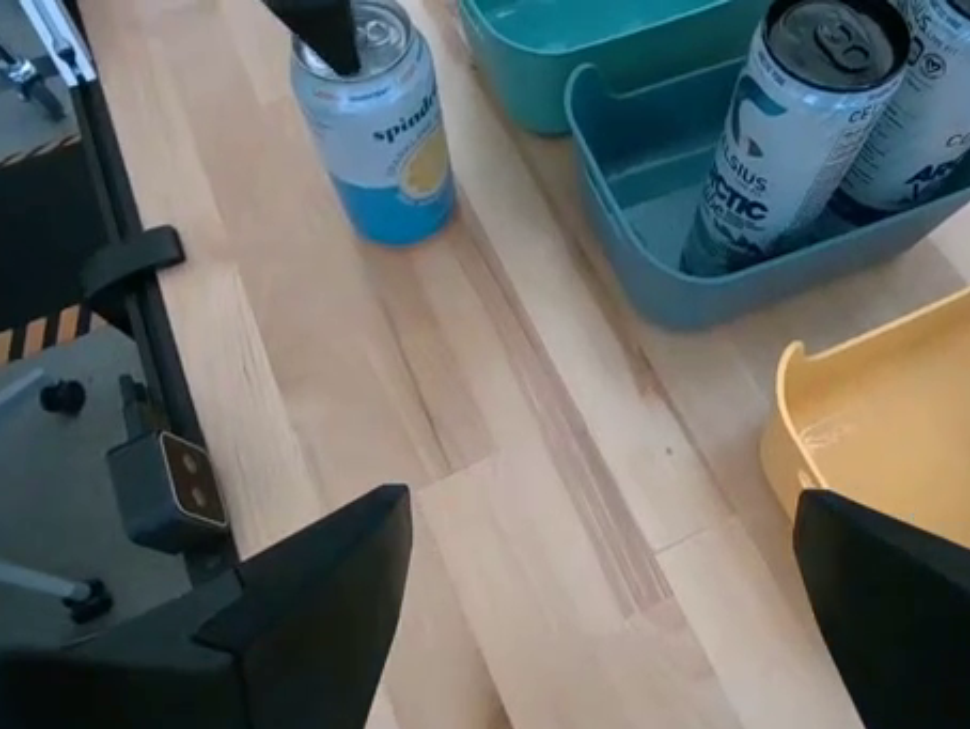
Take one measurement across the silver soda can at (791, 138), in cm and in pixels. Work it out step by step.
Physical size ≈ 5.3 cm
Endpoints: (727, 115), (852, 160)
Apparent size = √((852 - 727)² + (160 - 115)²) = 133 px
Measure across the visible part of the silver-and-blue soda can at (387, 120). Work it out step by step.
Physical size ≈ 6.1 cm
Endpoints: (319, 148), (438, 101)
Apparent size = √((438 - 319)² + (148 - 101)²) = 128 px
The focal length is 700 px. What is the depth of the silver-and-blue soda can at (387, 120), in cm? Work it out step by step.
Distance = focal length × physical size / apparent size = 700 × 6.1 / 128 = 33.4 cm
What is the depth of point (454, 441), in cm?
36.2
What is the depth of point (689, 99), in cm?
40.0
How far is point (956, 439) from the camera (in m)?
0.356
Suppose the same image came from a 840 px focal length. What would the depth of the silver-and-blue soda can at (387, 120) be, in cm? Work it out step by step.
Distance = focal length × physical size / apparent size = 840 × 6.1 / 128 = 40.0 cm
